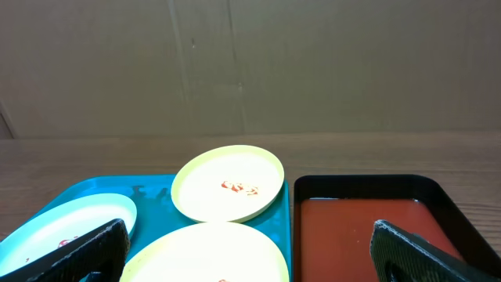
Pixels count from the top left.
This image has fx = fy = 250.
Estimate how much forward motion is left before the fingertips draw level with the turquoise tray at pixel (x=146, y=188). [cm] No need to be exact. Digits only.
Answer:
32
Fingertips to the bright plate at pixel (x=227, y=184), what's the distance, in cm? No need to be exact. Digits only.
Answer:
34
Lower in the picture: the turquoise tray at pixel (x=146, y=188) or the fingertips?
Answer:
the fingertips
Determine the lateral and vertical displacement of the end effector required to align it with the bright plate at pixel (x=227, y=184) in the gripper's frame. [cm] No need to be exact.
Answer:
left by 4 / down by 18
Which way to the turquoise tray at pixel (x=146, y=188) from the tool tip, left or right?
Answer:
left
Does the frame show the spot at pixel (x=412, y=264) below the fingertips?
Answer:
yes
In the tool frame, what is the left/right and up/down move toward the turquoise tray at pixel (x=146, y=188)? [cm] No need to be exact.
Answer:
left by 19 / down by 21
